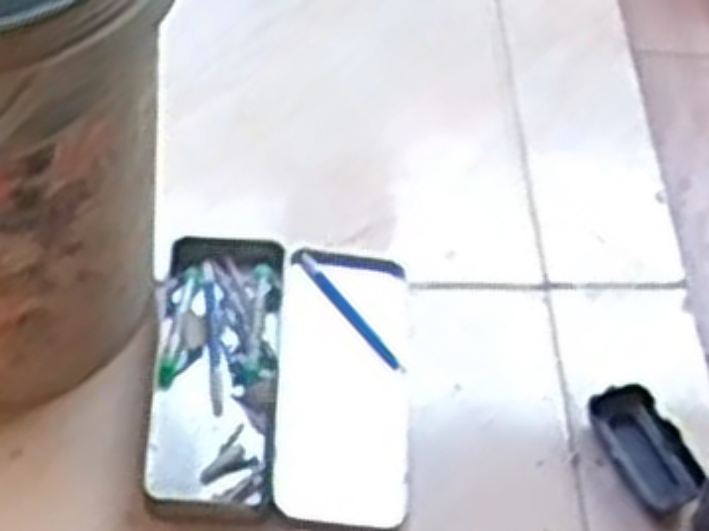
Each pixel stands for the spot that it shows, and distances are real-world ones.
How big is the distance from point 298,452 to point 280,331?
0.357 ft

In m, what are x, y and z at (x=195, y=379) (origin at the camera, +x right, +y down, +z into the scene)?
(-0.124, 0.088, 1.155)

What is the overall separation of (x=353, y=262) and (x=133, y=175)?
22.8 cm

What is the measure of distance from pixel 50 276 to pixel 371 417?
27.0cm

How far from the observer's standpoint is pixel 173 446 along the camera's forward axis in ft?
3.65

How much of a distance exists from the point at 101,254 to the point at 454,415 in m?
0.30

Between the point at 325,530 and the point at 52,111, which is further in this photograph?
the point at 325,530

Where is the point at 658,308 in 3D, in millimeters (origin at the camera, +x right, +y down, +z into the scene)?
(246, 35, 1231)

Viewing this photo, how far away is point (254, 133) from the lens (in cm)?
130.3

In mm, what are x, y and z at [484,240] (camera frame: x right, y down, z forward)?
(109, -20, 1273)

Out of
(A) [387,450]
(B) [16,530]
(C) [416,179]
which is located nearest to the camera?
(B) [16,530]

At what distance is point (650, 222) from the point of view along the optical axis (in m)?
1.31

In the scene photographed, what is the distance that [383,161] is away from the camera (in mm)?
1287

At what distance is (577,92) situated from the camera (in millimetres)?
1479

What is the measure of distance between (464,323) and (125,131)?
331mm

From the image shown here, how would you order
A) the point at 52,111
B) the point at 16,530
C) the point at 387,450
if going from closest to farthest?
the point at 52,111, the point at 16,530, the point at 387,450

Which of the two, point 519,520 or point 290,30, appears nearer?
point 519,520

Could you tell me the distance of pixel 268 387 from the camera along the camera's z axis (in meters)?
1.15

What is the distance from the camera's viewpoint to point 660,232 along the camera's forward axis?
1.30 m

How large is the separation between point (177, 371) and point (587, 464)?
1.055ft

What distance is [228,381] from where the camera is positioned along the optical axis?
3.780ft

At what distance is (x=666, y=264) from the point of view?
128.3 cm

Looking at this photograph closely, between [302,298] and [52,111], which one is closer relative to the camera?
[52,111]
